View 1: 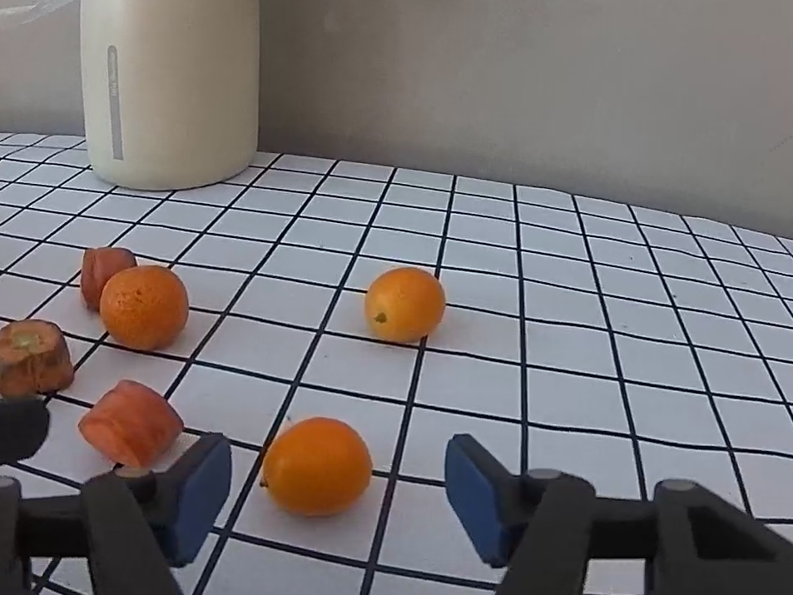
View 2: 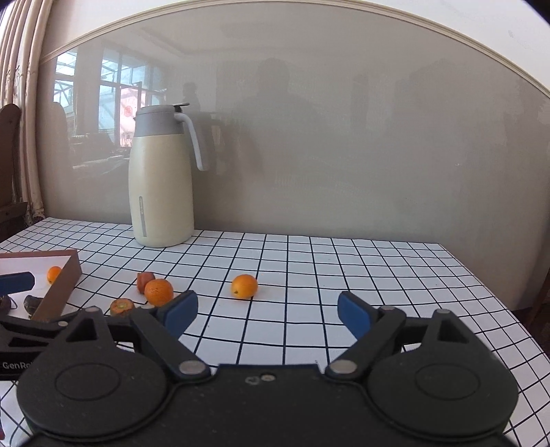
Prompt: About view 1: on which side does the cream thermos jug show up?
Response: left

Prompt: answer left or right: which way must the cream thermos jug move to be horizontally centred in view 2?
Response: right

